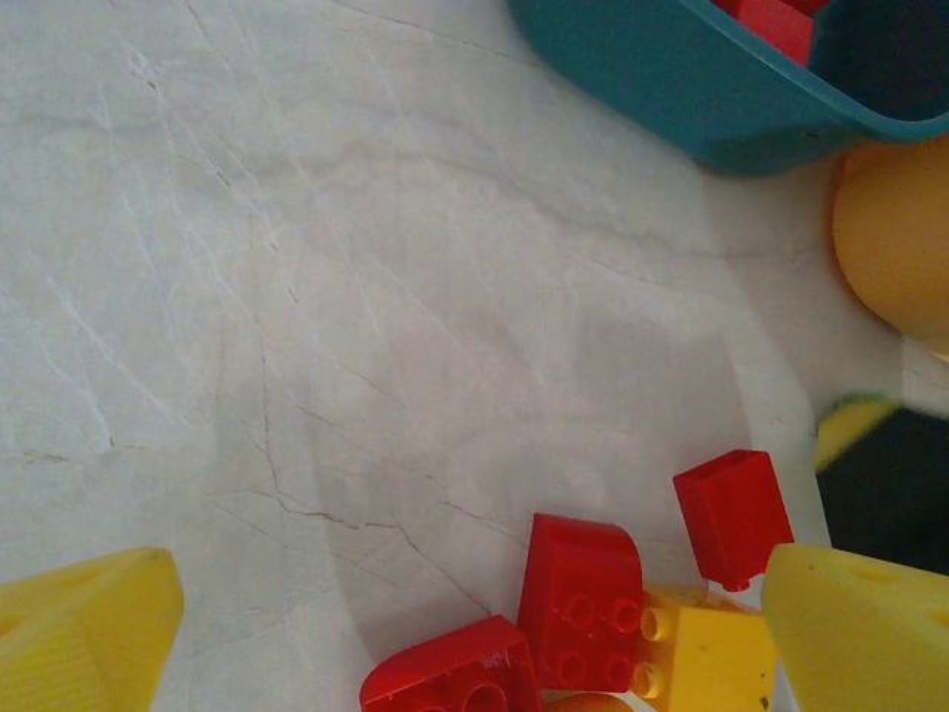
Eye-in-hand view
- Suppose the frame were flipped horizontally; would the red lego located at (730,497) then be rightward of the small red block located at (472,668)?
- no
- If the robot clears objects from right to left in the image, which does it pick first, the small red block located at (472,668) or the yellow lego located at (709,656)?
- the yellow lego
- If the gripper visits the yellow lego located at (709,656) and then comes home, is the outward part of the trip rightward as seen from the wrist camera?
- yes
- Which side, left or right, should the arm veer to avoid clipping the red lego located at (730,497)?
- left
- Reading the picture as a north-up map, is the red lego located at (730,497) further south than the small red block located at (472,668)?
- no
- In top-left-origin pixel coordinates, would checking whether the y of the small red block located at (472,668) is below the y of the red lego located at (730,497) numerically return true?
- no
